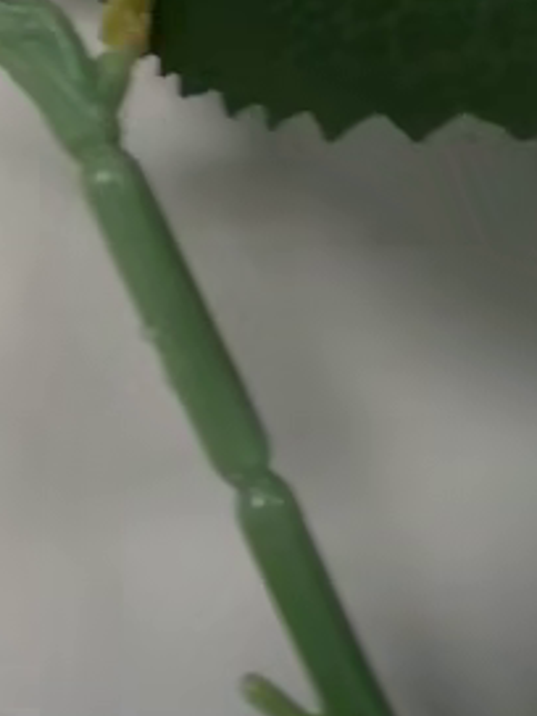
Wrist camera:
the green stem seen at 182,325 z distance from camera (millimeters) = 111
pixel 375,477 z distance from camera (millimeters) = 113
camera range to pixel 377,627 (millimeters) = 113
